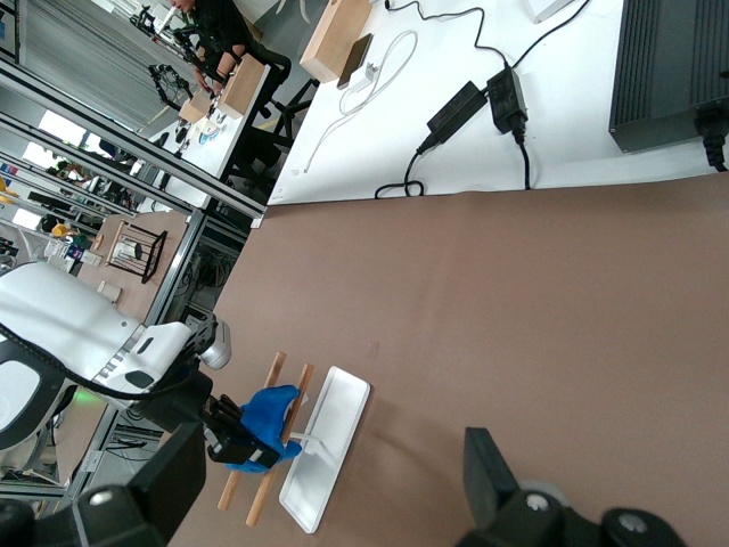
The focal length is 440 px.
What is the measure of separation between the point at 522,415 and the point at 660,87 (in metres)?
0.398

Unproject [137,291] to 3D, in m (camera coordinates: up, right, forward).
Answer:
(-0.071, -1.041, 1.982)

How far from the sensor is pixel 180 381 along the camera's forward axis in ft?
1.660

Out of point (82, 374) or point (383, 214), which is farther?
point (383, 214)

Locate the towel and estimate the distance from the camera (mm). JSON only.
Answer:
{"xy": [265, 418], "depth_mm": 594}

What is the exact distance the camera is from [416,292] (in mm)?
705

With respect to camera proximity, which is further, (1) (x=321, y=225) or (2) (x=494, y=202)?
(1) (x=321, y=225)

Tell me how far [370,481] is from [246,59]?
72.54 inches

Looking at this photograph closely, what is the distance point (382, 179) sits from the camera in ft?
2.957

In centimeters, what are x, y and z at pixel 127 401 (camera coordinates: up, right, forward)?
(-14.0, -26.6, 48.3)

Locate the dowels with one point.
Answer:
(263,491)

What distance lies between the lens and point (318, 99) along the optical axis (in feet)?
4.328

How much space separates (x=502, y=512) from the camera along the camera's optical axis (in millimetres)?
103

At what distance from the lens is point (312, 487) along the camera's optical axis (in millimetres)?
697

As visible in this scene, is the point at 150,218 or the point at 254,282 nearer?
the point at 254,282

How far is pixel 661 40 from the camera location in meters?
0.505

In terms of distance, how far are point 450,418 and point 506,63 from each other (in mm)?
596

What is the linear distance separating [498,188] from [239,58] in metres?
1.776

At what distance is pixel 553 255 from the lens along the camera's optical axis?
1.811ft
